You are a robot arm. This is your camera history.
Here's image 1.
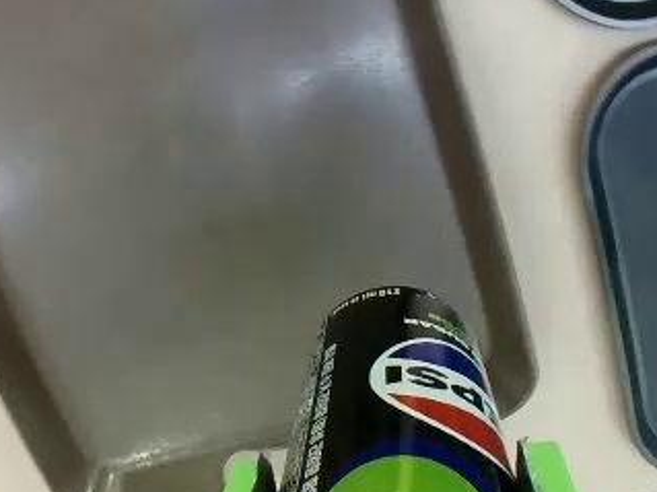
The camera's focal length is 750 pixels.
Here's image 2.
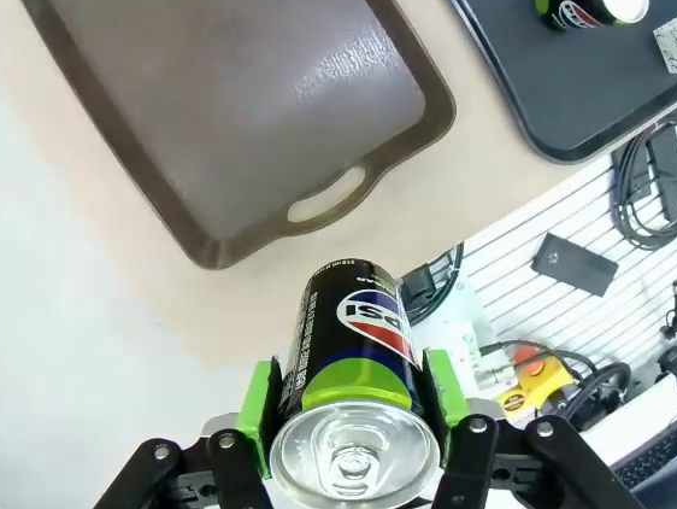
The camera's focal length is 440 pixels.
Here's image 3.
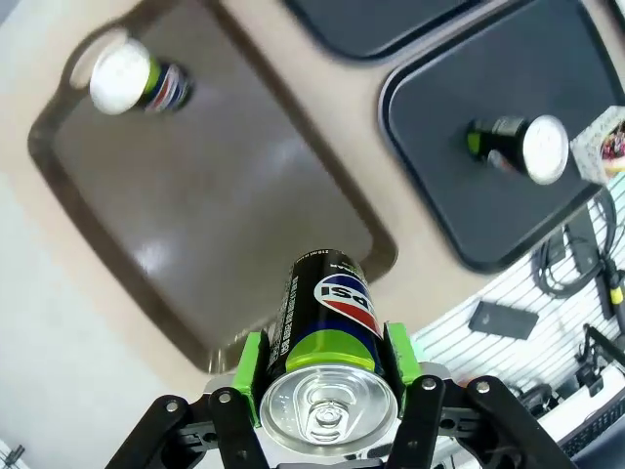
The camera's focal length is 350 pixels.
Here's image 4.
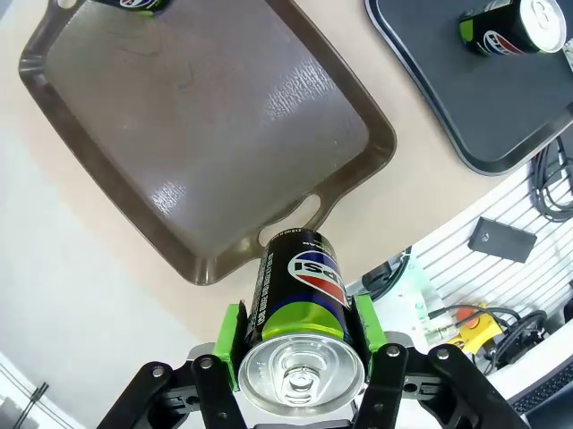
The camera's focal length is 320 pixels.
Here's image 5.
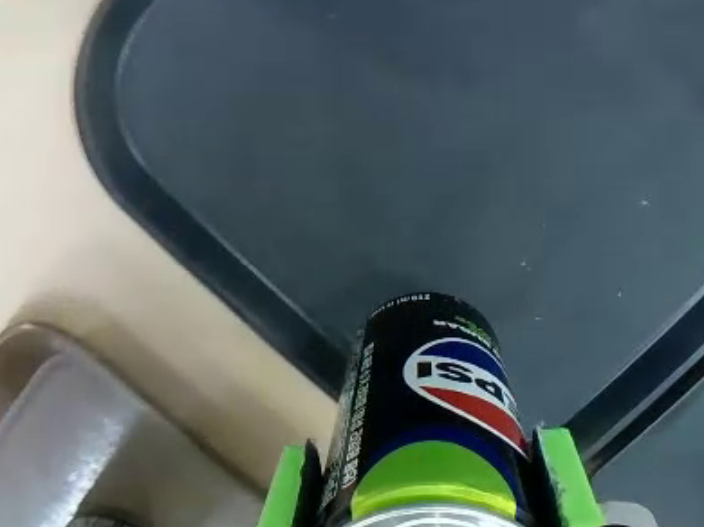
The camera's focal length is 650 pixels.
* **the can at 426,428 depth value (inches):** 5
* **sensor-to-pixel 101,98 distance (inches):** 9
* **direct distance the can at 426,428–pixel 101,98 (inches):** 7
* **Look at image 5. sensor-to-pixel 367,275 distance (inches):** 10
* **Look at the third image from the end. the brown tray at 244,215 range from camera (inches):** 15
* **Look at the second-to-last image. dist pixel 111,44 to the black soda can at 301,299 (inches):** 13
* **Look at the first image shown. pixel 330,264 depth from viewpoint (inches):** 15
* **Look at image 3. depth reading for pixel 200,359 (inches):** 16
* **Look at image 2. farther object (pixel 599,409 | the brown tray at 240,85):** pixel 599,409
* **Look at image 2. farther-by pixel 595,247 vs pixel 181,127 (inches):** 9
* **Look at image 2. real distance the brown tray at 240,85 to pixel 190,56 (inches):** 2
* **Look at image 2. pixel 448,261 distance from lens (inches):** 24
